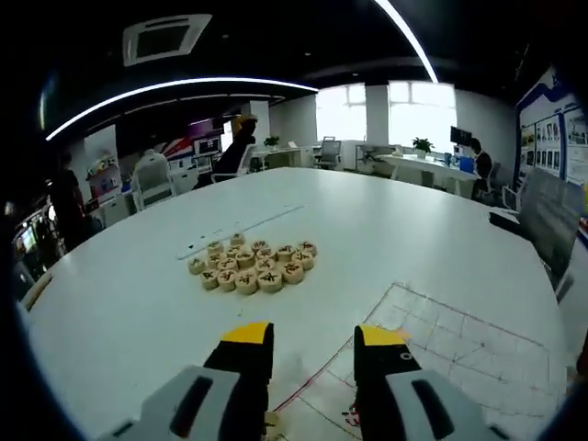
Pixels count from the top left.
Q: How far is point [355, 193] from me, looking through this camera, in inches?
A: Point [355, 193] sits about 20.7 in away.
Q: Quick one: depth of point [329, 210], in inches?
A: Depth: 16.1 in.
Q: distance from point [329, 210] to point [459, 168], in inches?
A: I'd say 77.1 in.
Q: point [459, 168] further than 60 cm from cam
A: yes
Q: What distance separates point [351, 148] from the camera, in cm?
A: It's 451.6 cm away.
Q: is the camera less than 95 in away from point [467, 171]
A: yes
